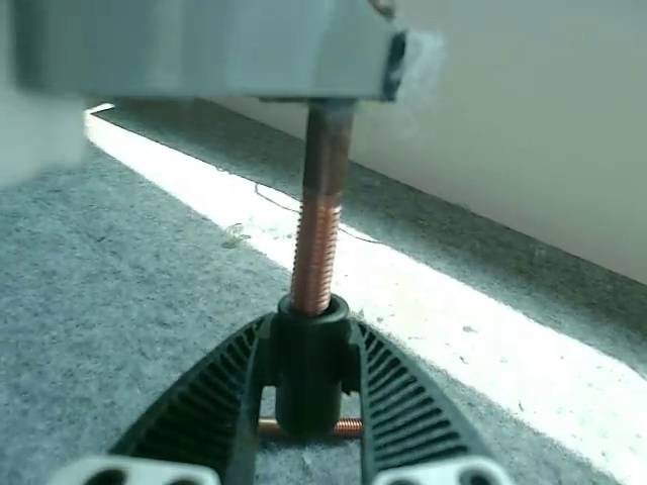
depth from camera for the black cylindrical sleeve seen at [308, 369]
Approx. 11.5 cm.
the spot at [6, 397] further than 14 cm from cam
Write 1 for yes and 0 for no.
1
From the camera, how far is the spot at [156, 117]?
Approx. 56.6 cm.
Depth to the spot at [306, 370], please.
Approx. 11.6 cm.
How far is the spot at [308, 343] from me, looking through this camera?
Approx. 11.3 cm.
